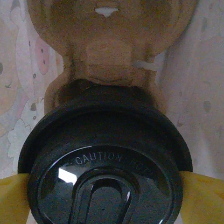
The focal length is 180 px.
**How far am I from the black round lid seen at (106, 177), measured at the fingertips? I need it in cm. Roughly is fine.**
The black round lid seen at (106, 177) is 2 centimetres away.

